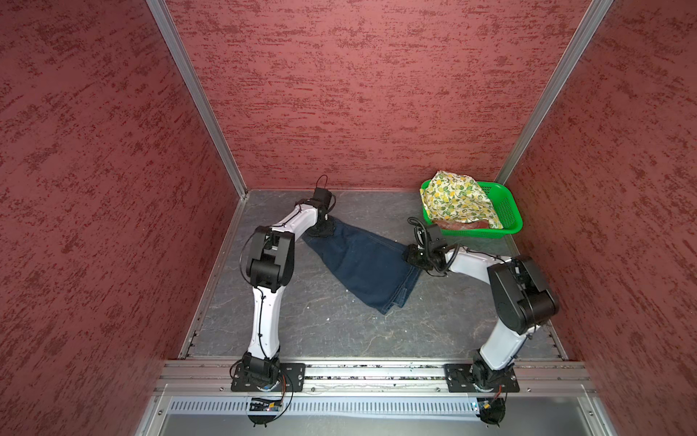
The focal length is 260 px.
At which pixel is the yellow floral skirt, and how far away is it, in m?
(451, 197), 1.148 m
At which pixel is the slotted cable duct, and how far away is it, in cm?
(177, 406), 71.2 cm
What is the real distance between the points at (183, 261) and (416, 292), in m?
0.78
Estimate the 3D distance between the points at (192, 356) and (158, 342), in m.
0.11
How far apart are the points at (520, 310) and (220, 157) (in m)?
1.13
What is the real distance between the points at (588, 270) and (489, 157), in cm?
55.9
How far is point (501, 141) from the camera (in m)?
1.07
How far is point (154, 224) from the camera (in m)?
0.72
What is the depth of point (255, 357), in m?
0.65
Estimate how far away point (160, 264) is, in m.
0.75
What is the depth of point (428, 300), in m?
0.91
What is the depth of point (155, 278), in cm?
73.2
